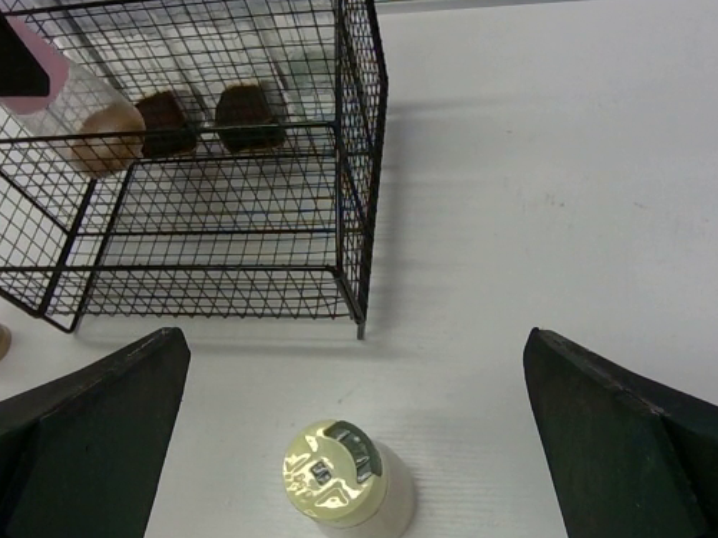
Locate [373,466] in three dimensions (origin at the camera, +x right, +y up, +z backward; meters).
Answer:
(0.007, -0.093, -0.267)

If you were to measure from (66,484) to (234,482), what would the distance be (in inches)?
12.27

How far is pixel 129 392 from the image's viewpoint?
0.113 m

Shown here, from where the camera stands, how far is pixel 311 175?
1.602ft

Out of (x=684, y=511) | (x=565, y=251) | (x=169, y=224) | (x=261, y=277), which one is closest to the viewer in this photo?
(x=684, y=511)

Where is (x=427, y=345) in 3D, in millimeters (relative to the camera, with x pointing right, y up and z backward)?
(49, -54, -402)

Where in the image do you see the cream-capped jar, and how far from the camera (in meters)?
(343,478), 0.265 meters

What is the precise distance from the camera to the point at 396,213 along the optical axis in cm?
46.2

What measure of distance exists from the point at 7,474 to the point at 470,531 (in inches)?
12.48

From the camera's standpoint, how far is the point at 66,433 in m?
0.089

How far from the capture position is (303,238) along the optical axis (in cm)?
46.1

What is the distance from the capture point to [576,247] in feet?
1.370

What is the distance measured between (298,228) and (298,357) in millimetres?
105

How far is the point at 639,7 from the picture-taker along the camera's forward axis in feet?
1.713

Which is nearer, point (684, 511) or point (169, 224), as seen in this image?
point (684, 511)

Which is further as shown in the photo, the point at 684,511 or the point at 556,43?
the point at 556,43

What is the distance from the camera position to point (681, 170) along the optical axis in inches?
17.03

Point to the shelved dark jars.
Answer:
[164,124]
